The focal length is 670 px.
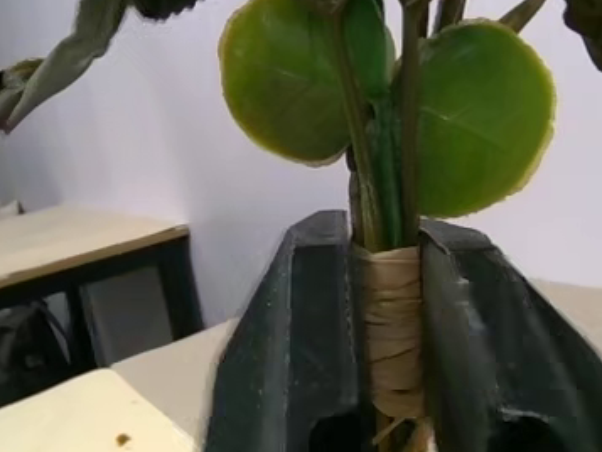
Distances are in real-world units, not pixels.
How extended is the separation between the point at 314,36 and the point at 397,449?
0.193 feet

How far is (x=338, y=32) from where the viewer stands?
9.0 cm

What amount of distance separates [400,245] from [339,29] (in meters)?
0.031

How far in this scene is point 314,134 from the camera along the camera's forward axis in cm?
9.5

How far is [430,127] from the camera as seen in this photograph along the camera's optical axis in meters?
0.091

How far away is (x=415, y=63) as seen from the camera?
0.090 metres

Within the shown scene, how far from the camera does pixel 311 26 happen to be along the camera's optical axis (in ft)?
0.302

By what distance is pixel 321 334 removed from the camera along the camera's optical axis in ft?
0.227

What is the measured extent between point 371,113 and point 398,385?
3.7cm

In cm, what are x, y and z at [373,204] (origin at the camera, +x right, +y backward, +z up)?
(1.0, -9.3, 0.3)

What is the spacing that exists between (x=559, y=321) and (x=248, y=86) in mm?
53

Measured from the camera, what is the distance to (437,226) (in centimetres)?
9.4

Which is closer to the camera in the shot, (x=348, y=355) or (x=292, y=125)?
(x=348, y=355)

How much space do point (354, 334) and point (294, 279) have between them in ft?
0.048

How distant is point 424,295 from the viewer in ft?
0.297

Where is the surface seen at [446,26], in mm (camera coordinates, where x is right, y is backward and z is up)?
(22, -97, 30)

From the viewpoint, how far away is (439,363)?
0.263ft

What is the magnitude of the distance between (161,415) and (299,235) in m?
0.543

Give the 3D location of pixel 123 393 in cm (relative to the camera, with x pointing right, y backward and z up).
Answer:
(-16.9, -65.6, -16.0)
